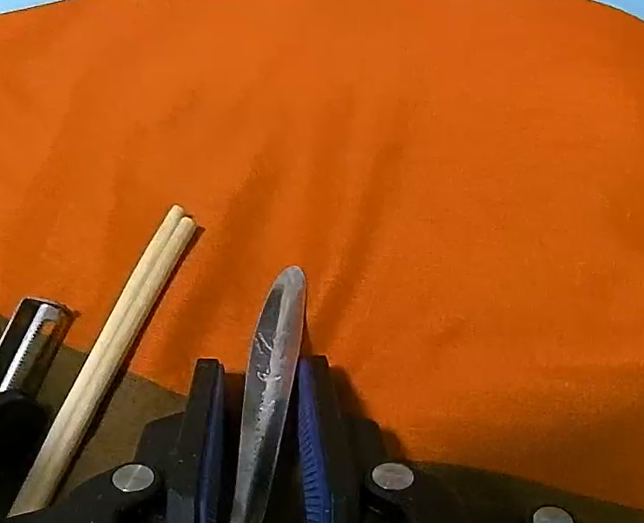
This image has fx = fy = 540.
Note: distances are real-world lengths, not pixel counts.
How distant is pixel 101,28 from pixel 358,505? 21.0 centimeters
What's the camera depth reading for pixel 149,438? 9.5 centimeters
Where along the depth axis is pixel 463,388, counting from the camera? 11.1 centimeters
